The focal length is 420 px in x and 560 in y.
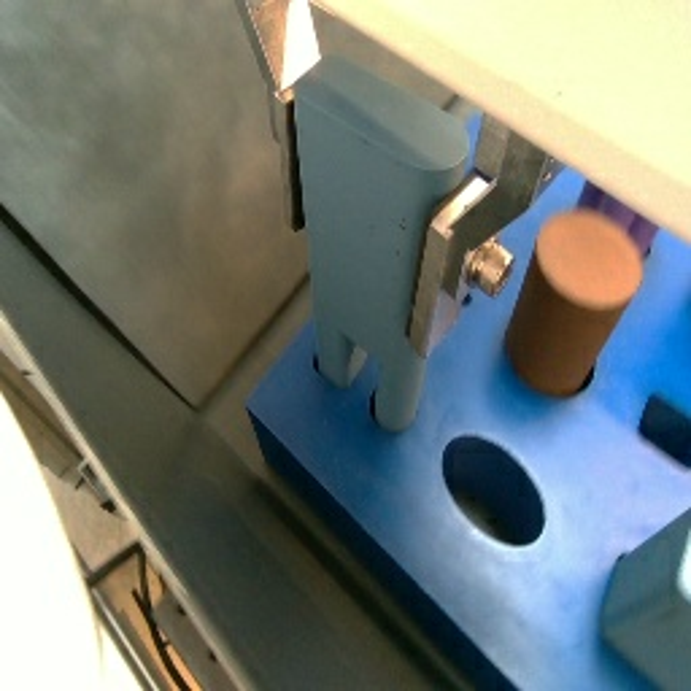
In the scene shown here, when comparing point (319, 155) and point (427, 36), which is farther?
point (319, 155)

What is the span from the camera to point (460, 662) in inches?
7.20

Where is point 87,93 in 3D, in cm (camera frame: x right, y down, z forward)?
(-14.0, -10.8, 23.5)

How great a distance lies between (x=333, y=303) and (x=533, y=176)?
9.0 cm

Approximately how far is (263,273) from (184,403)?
0.084m

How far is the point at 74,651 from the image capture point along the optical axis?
8.28 inches

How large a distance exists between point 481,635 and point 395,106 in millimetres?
144

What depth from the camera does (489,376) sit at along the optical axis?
0.209 meters

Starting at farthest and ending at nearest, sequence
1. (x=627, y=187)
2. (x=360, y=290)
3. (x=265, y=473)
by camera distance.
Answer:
1. (x=265, y=473)
2. (x=360, y=290)
3. (x=627, y=187)

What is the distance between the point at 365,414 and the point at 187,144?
0.566 feet

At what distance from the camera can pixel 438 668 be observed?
0.195 meters

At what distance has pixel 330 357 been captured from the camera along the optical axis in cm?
19.6

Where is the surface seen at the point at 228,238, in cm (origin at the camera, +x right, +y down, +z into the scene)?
(-7.2, -5.4, 27.9)

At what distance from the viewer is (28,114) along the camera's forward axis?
22.0cm

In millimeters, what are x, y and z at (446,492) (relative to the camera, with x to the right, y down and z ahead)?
(48, 47, 184)

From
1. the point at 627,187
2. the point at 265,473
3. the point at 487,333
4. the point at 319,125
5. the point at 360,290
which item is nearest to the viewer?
the point at 627,187

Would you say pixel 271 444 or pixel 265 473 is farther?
pixel 265 473

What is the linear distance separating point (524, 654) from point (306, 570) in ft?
0.339

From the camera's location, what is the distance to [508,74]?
65 mm

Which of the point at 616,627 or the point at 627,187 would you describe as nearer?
the point at 627,187

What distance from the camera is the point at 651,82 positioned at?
0.060 m

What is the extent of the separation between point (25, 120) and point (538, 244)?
25.8 cm

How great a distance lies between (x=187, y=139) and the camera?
265 mm
